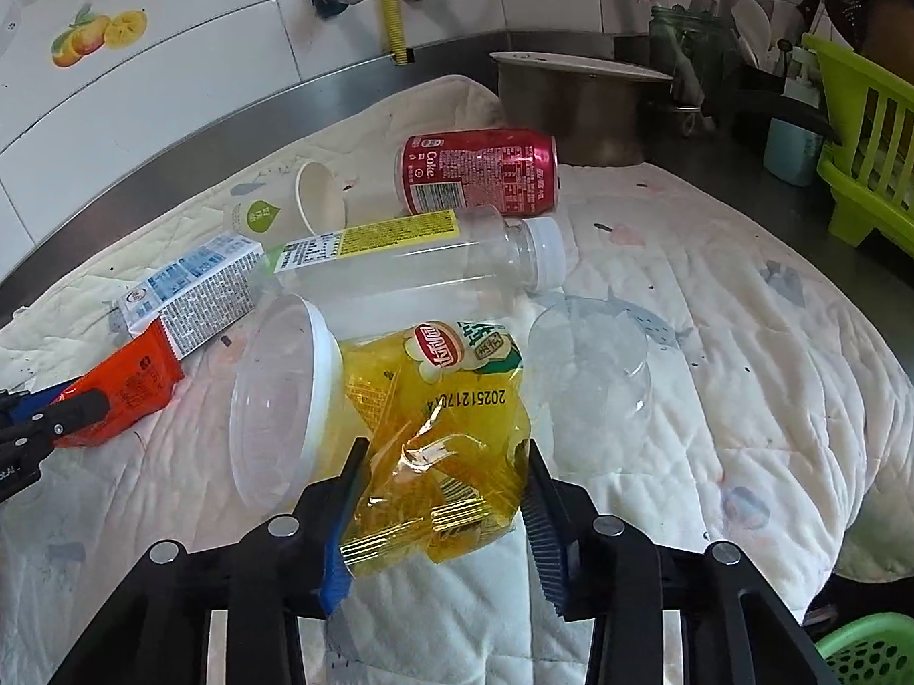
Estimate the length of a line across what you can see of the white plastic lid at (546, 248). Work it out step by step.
Real size ≈ 3.9 cm
Opposite edges: (542, 215), (552, 288)
Size in the image = sqrt((552 - 542)^2 + (288 - 215)^2) = 74 px
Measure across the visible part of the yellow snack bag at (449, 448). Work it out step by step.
Real size ≈ 4.1 cm
Opposite edges: (370, 448), (522, 448)
Size in the image = 522 - 370 = 152 px
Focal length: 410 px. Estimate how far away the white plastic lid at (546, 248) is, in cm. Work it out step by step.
Depth = focal length * real size / size in the image = 410 * 3.9 / 74 = 21.6 cm
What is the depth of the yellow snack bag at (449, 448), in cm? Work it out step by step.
Depth = focal length * real size / size in the image = 410 * 4.1 / 152 = 11.1 cm
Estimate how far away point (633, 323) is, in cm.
20.4
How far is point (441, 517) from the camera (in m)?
0.099
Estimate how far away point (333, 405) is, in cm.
12.6
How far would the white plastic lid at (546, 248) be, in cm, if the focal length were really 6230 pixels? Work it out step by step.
Depth = focal length * real size / size in the image = 6230 * 3.9 / 74 = 328.3 cm
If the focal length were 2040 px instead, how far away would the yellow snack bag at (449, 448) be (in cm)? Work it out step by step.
Depth = focal length * real size / size in the image = 2040 * 4.1 / 152 = 55.0 cm
